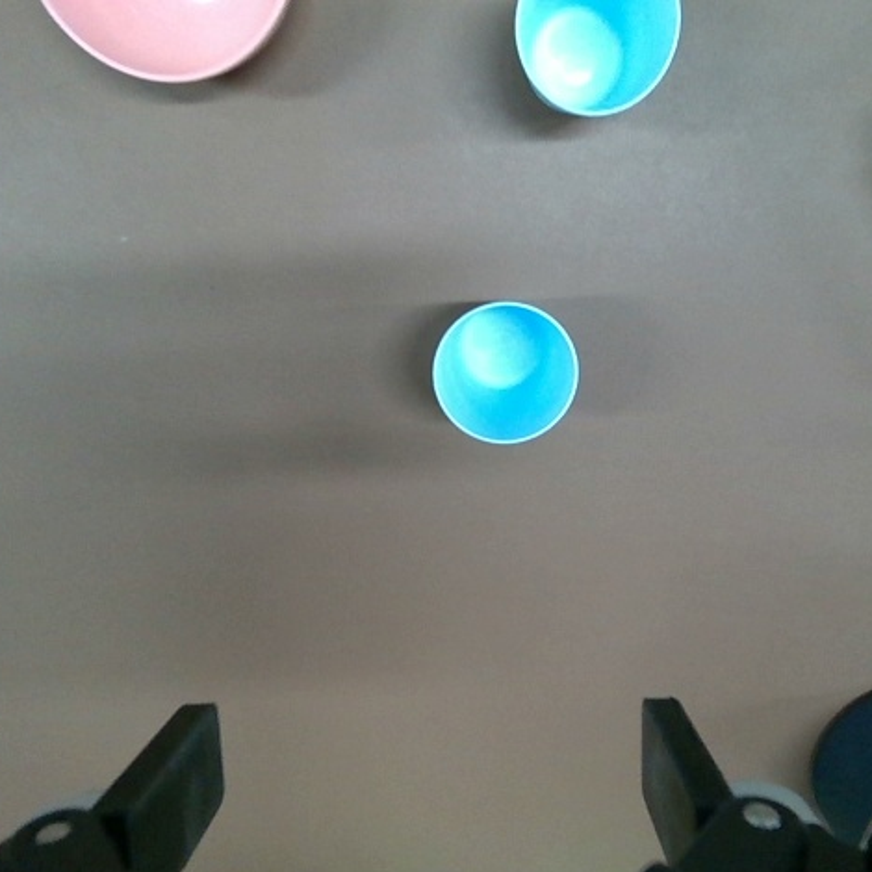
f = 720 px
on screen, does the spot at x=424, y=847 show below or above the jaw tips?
Below.

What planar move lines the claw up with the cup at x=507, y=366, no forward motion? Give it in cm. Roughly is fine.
3 cm to the right; 8 cm up.

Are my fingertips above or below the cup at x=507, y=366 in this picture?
Below.

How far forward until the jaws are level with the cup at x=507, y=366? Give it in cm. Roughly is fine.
About 30 cm.

